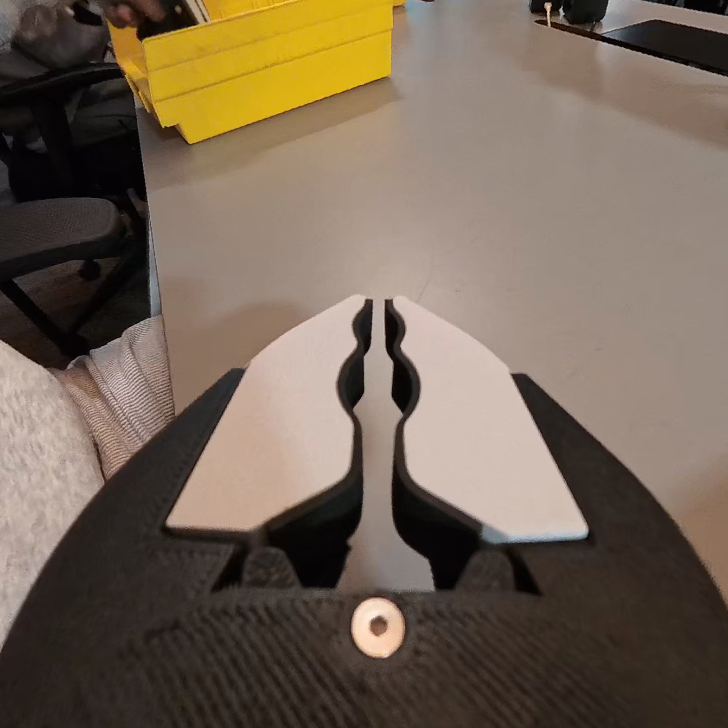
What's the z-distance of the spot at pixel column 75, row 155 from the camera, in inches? 36.3 in
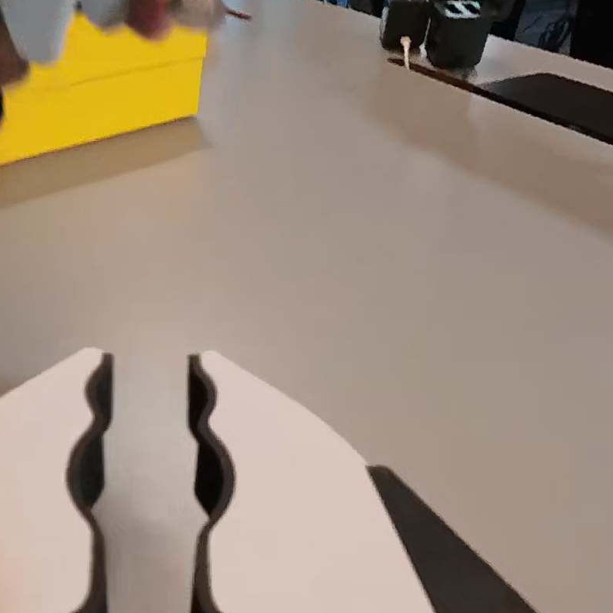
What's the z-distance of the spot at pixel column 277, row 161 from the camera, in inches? 21.2 in
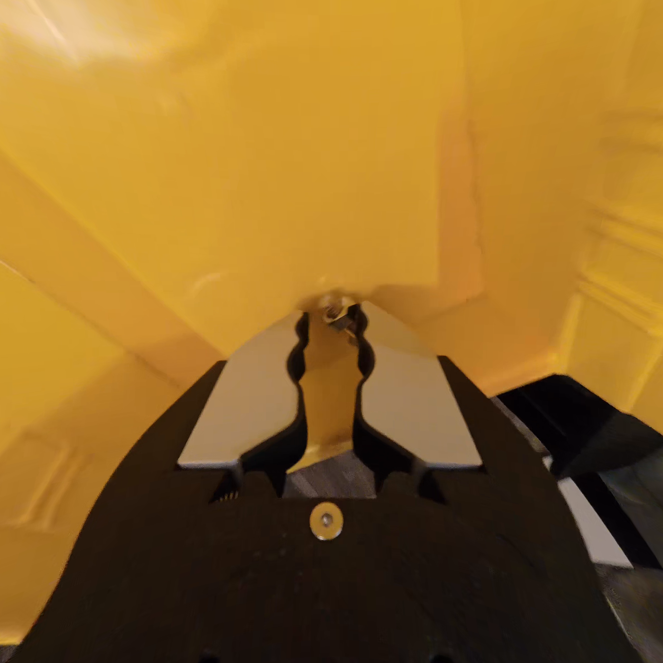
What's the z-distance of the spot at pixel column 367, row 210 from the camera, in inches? 4.6 in
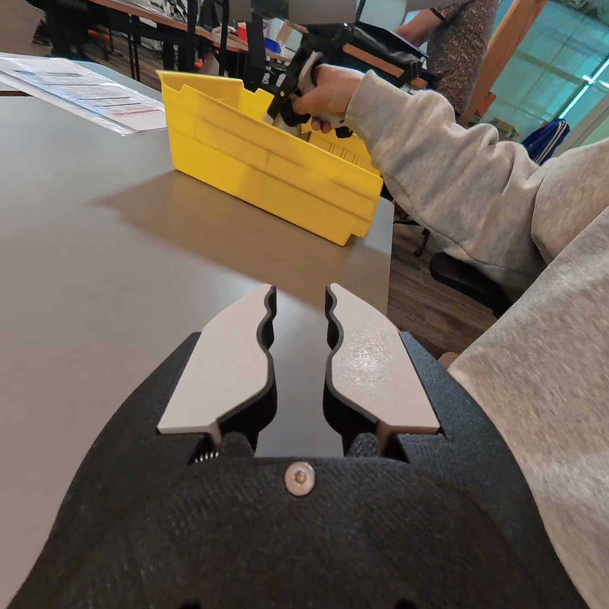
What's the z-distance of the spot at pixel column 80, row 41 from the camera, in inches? 84.0 in
